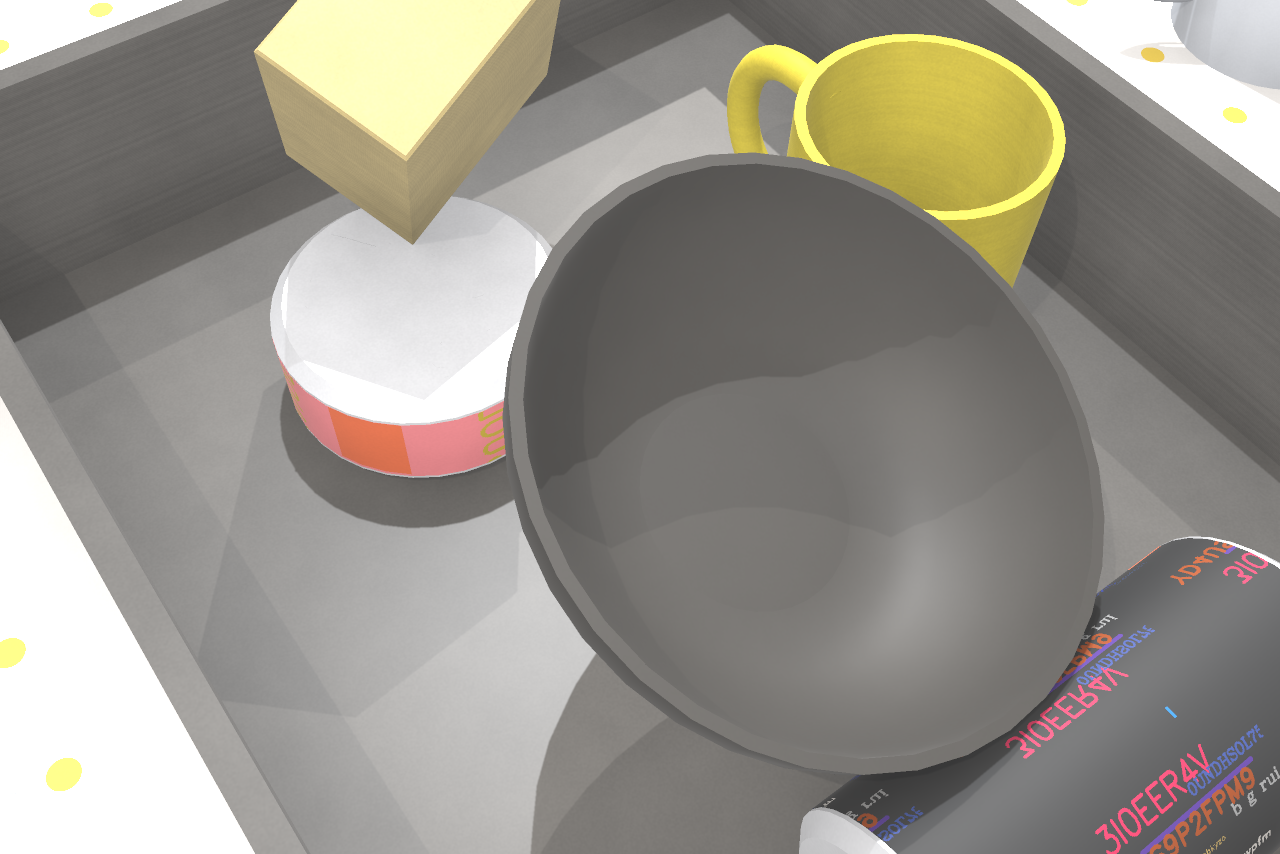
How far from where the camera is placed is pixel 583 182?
445mm

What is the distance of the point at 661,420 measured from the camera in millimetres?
311

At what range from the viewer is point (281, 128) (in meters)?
0.357

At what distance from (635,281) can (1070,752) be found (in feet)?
0.458

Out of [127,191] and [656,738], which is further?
[127,191]

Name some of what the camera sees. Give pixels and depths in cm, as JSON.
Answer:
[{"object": "bowl", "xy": [802, 466], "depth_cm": 32.0}]

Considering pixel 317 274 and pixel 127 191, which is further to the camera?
pixel 127 191

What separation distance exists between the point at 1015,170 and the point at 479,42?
155mm

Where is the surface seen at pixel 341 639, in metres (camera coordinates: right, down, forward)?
(-0.079, 0.056, 0.346)

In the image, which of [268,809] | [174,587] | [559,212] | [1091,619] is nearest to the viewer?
[268,809]

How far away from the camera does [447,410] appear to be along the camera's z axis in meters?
0.349

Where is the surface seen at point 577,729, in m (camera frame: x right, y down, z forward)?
(-0.016, 0.077, 0.333)

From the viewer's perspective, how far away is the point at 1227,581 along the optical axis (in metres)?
0.290

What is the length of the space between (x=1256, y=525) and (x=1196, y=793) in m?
0.135

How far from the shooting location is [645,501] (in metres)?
0.301

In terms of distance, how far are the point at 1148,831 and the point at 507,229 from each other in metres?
0.234

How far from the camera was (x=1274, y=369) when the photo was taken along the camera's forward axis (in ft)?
1.210

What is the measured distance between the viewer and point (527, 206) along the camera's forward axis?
0.438m
